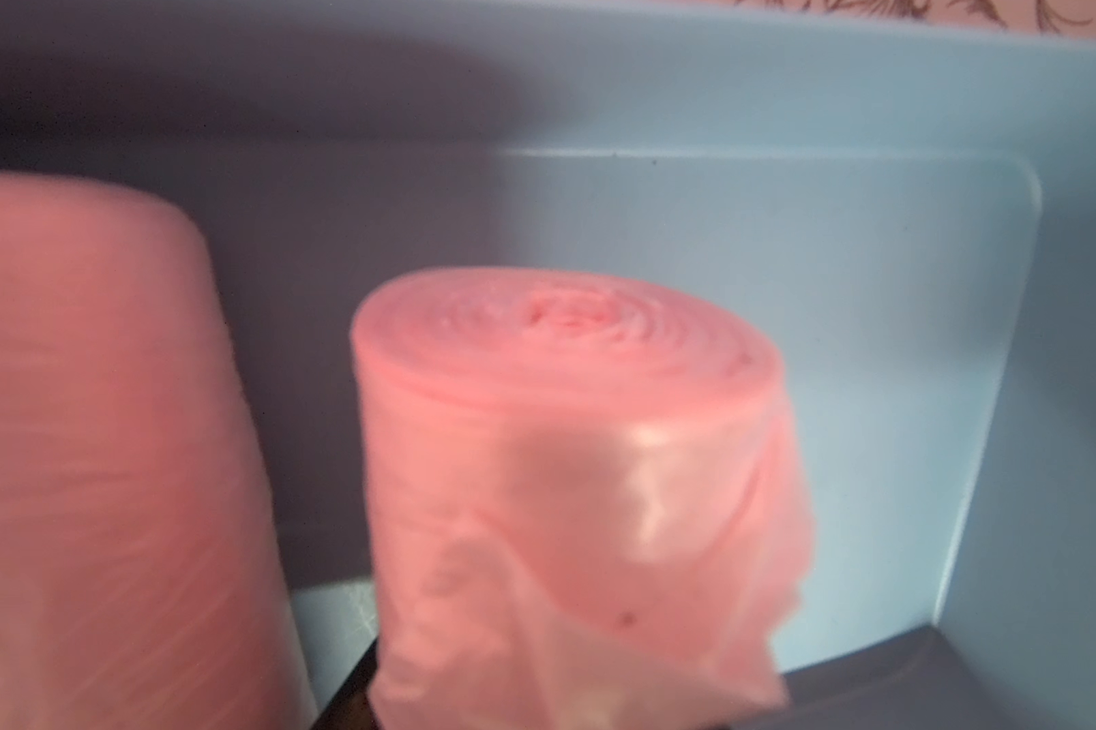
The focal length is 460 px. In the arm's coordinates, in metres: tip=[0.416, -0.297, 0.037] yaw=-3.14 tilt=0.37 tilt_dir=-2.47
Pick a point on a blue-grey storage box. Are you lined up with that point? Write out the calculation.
Blue-grey storage box: pixel (928, 196)
Going straight down, the gripper lands at: (503, 585)
Offset right in the picture: about 0.109 m
Offset up in the picture: about 0.086 m
Picture right, in the arm's axes = (cos(yaw), sin(yaw)) = (cos(-3.14), sin(-3.14)) = (-1.000, -0.002)
Picture up, in the arm's axes = (-sin(yaw), cos(yaw)) = (0.002, -1.000)
Move = offset right * picture right + offset up * picture up = 0.109 * (-1.000, -0.002) + 0.086 * (0.002, -1.000) = (-0.109, -0.086) m
Target = tip + move = (0.416, -0.297) + (-0.109, -0.086) = (0.307, -0.383) m
Distance to move = sqrt((-0.109)^2 + (-0.086)^2) = 0.139 m
Lined up (within 0.02 m)? 0.139 >= 0.02, so no
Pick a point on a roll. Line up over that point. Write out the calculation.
Roll: pixel (96, 662)
Going straight down, the gripper lands at: (503, 585)
Offset right in the picture: about -0.057 m
Offset up in the picture: about 0.030 m (as if seen from straight overhead; perspective puts the point's pixel below the landing spot)
Picture right, in the arm's axes = (cos(yaw), sin(yaw)) = (cos(-3.14), sin(-3.14)) = (-1.000, -0.002)
Picture up, in the arm's axes = (-sin(yaw), cos(yaw)) = (0.002, -1.000)
Move = offset right * picture right + offset up * picture up = -0.057 * (-1.000, -0.002) + 0.030 * (0.002, -1.000) = (0.057, -0.030) m
Target = tip + move = (0.416, -0.297) + (0.057, -0.030) = (0.473, -0.327) m
Distance to move = sqrt(0.057^2 + (-0.030)^2) = 0.064 m
Lined up before the move (within 0.02 m)? 0.064 >= 0.02, so no
